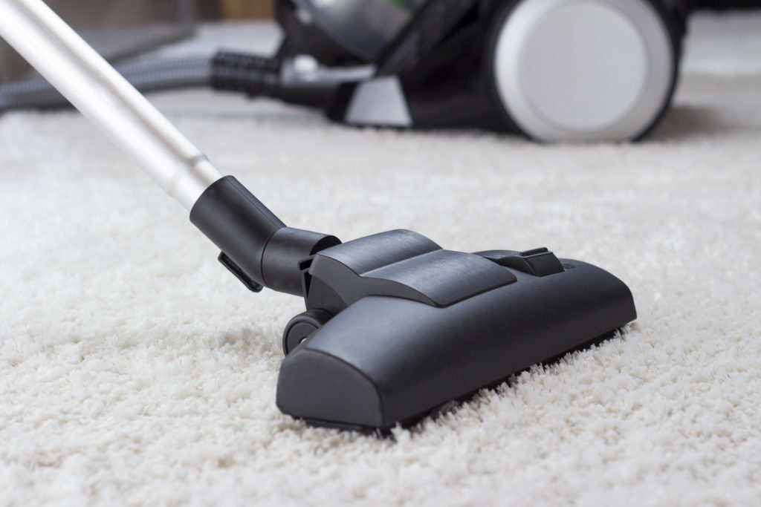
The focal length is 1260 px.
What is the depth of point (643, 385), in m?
0.773
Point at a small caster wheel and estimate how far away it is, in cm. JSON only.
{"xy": [303, 327], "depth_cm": 77.5}
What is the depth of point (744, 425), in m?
0.727
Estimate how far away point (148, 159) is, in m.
0.834
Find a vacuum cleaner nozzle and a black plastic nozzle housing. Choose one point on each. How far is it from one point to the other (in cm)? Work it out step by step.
Vacuum cleaner nozzle: at (404, 313), depth: about 72.9 cm
Black plastic nozzle housing: at (254, 238), depth: about 81.6 cm
Offset in the image plane: about 10.6 cm
Depth offset = 81.6 - 72.9 = 8.7 cm
Straight-line distance = sqrt(offset in the image plane^2 + depth offset^2) = sqrt(10.6^2 + 8.7^2) = 13.7 cm
